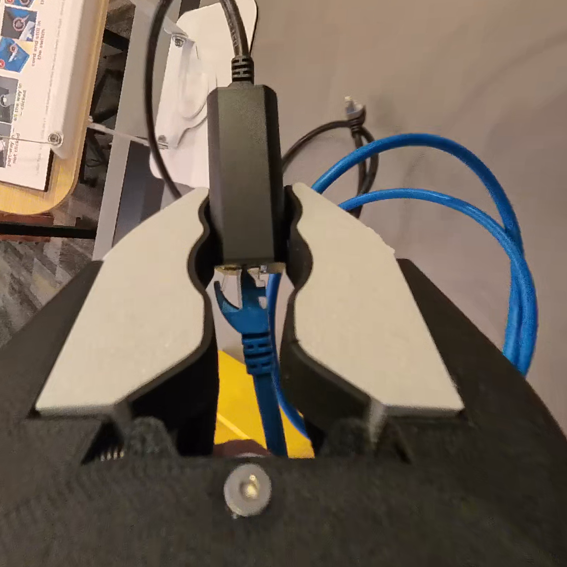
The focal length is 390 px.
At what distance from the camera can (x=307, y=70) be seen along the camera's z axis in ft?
1.15

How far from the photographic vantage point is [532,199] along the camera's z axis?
25.3 cm

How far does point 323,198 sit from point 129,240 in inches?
2.25

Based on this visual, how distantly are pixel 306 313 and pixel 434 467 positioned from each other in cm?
3.2

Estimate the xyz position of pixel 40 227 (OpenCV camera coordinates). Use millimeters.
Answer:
(-1208, -288, 1791)

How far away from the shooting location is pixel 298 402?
8.0 centimetres

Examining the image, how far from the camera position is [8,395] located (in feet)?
0.21

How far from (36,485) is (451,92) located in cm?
31.9

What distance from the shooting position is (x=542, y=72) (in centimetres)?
24.2

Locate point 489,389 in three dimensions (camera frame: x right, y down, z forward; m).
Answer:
(0.034, 0.016, 0.071)

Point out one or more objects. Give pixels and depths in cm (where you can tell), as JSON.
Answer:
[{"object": "small black switch", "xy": [243, 159], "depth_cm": 10.1}, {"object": "blue ethernet cord", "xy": [522, 289]}, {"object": "grey table", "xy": [538, 60], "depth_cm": 24.2}]

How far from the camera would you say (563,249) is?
247 mm

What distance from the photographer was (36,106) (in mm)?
311

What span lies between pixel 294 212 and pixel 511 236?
0.457 feet

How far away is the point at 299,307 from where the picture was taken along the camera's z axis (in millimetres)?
82
